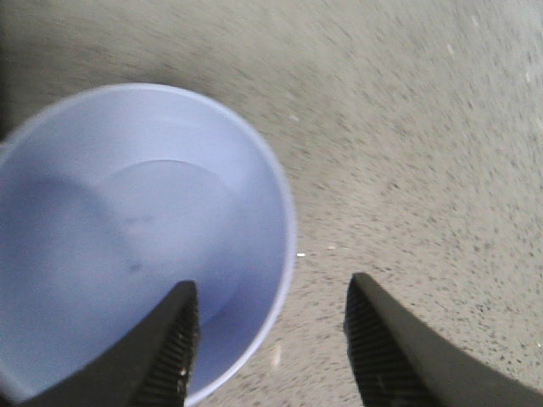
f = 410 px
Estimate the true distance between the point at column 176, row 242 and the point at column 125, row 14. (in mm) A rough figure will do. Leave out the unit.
168

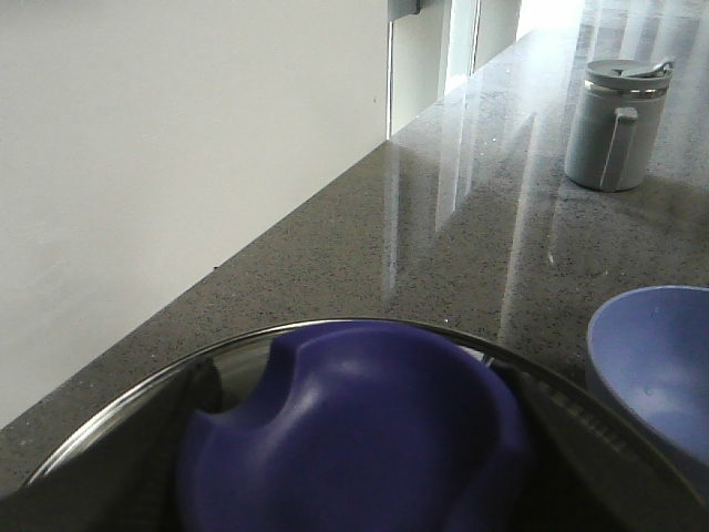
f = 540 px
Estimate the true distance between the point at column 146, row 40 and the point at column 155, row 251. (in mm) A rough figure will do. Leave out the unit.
149

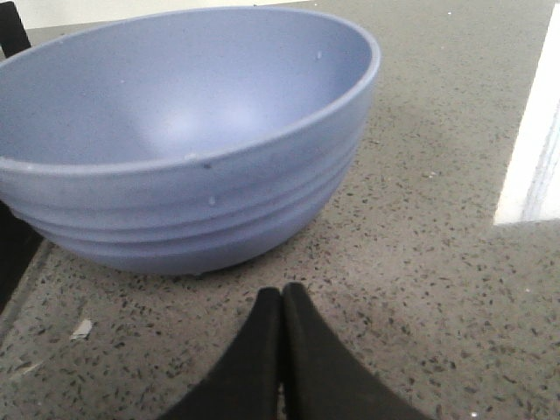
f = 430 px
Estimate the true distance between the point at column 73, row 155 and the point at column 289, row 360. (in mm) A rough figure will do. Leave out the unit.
148

